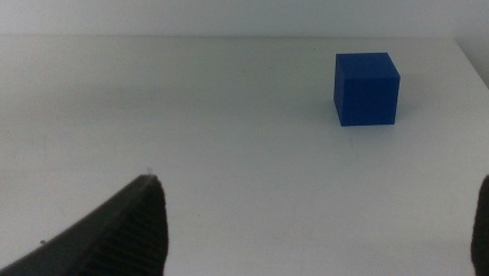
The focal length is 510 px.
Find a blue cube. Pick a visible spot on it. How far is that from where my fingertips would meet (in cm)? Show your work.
Where the fingertips would meet: at (322, 212), depth: about 11.9 cm
Blue cube: at (367, 88), depth: about 45.2 cm
Ahead = object depth - fingertip depth = 45.2 - 11.9 = 33.3 cm
Right of the fingertips: about 5.9 cm
Down from the fingertips: about -2.2 cm
Total distance = sqrt(ahead^2 + right^2 + down^2) = sqrt(33.3^2 + 5.9^2 + (-2.2)^2) = 33.9 cm
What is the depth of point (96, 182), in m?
0.392
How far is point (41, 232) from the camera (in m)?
0.346
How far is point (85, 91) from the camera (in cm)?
51.3
